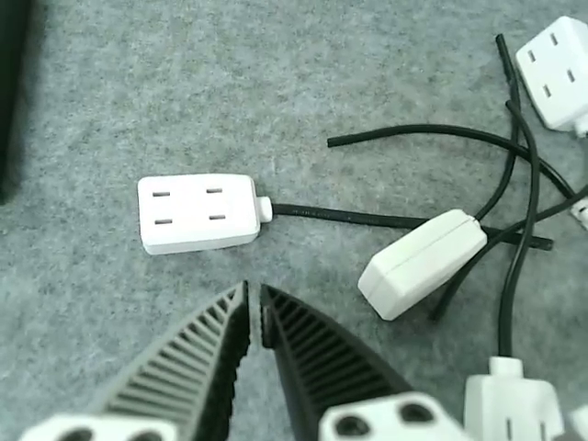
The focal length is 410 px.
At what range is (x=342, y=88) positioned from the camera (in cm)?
22.3

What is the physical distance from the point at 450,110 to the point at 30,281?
0.22m

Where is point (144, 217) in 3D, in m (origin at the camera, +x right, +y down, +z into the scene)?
(-0.060, -0.001, 0.168)

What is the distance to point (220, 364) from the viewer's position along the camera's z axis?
8.9 centimetres

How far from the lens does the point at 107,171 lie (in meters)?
0.20

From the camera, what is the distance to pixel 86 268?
0.19 meters

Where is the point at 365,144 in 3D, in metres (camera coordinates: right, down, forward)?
(0.037, -0.038, 0.211)

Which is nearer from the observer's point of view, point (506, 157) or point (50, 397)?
point (50, 397)

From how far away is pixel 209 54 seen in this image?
0.23 m

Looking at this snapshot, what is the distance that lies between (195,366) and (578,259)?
0.605 feet

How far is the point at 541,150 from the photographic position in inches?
8.34

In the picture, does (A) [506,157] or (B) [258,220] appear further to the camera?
(A) [506,157]

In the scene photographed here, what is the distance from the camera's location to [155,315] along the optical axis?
0.18 m

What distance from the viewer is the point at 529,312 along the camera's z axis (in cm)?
18.2

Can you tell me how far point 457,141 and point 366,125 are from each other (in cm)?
4.7

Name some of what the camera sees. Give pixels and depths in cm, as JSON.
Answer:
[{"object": "double socket", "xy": [197, 214], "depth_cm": 17.3}]

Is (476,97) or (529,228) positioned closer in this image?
(529,228)

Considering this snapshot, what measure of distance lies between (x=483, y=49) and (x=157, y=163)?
18.9 centimetres
